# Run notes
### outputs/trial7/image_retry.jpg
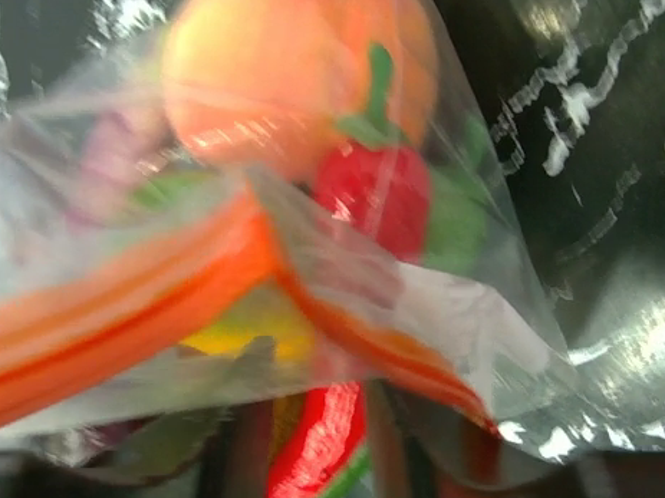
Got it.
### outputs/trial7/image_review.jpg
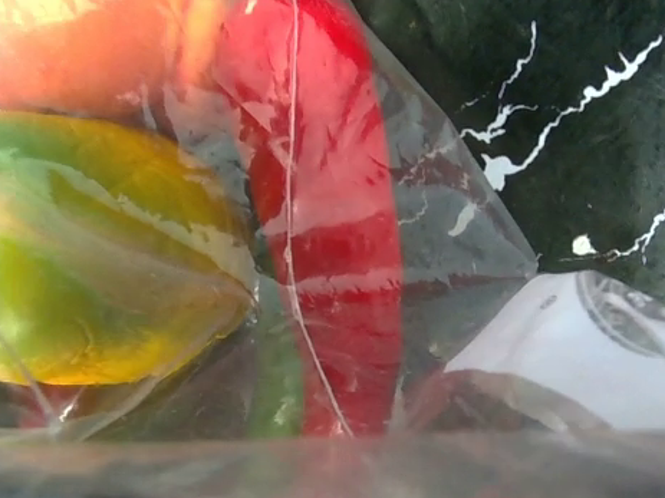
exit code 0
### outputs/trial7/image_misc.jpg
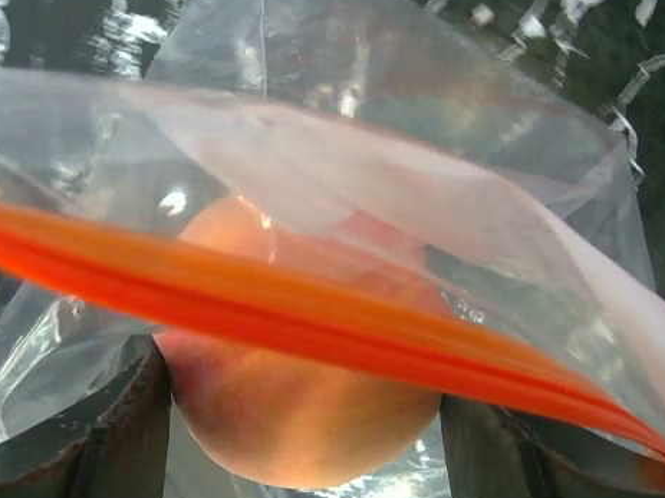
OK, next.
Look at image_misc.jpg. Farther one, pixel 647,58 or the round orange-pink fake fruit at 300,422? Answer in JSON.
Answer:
{"result": "pixel 647,58"}
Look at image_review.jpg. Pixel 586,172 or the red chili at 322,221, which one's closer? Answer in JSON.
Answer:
{"result": "red chili at 322,221"}
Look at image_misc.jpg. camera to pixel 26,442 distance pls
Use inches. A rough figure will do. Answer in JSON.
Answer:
{"result_in": 3}
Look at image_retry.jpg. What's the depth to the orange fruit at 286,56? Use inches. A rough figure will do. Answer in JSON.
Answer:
{"result_in": 6}
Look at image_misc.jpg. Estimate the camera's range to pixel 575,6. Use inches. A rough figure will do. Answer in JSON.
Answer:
{"result_in": 9}
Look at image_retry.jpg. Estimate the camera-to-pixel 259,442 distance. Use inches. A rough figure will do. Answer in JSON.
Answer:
{"result_in": 4}
